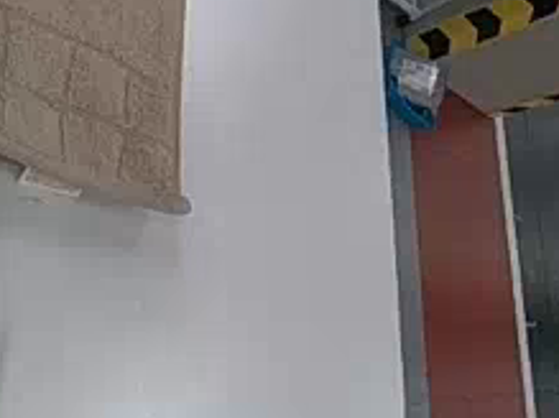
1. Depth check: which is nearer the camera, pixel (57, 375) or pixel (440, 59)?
Pixel (57, 375)
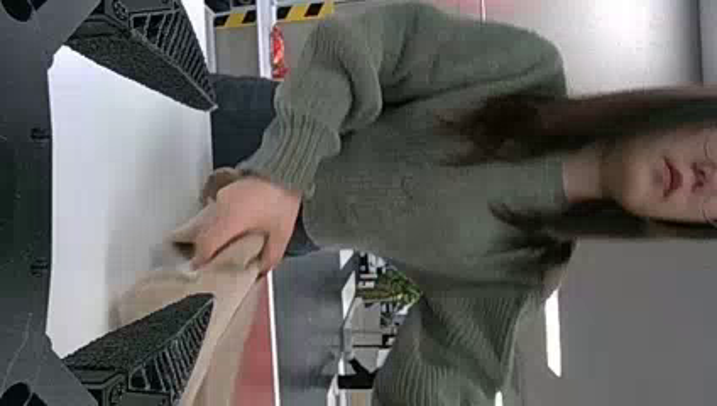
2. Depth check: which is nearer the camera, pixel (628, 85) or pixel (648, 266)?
Pixel (628, 85)
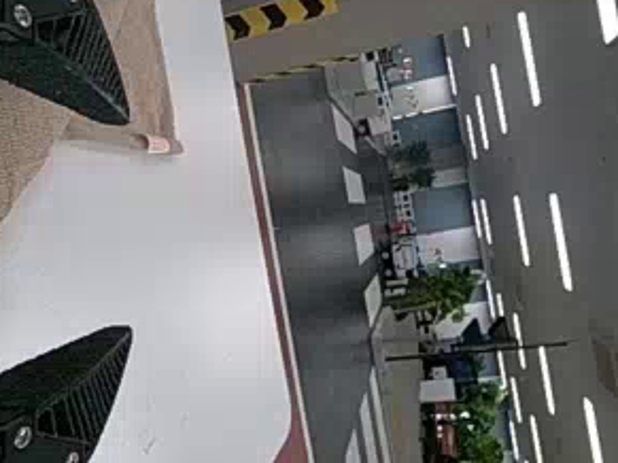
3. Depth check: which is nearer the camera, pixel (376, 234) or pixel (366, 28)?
Pixel (366, 28)
